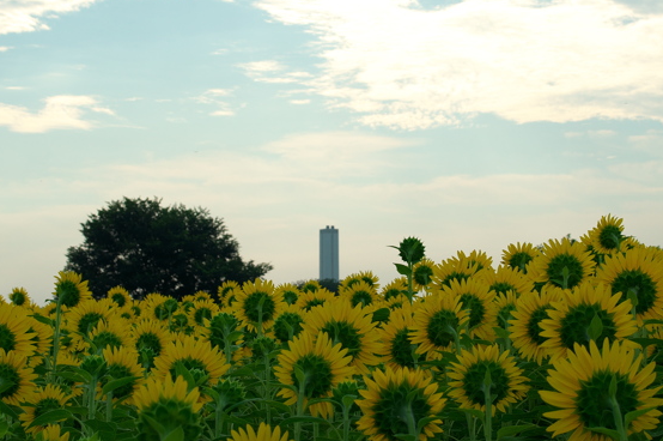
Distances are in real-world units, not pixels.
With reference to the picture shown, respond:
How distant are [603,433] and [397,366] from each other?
1.94 meters

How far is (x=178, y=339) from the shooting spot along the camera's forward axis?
6.59 metres

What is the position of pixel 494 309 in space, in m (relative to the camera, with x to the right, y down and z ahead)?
(1.08, 0.59, 5.25)

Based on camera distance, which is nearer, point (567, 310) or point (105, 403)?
point (567, 310)

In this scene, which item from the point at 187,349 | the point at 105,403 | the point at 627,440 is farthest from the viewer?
the point at 105,403

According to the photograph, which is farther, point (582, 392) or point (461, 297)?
point (461, 297)

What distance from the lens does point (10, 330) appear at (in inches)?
234

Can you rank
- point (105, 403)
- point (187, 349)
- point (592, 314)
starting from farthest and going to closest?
point (105, 403), point (187, 349), point (592, 314)

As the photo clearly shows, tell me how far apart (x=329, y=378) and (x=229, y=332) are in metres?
2.07

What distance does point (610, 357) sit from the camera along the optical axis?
303 centimetres

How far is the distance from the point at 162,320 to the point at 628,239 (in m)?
5.97

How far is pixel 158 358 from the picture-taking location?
186 inches

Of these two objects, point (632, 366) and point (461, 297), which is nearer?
point (632, 366)

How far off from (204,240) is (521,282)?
153 feet

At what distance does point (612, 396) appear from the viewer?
2.96 m

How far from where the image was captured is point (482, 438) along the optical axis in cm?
516

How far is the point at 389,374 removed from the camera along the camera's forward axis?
368 cm

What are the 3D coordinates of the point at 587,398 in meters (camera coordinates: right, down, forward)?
(0.98, 0.68, 3.06)

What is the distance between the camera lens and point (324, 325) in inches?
193

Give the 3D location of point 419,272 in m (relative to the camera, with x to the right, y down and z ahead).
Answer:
(0.88, 0.52, 7.95)

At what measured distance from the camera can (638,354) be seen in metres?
3.18

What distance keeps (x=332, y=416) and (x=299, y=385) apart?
96cm

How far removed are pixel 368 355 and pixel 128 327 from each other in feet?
13.4
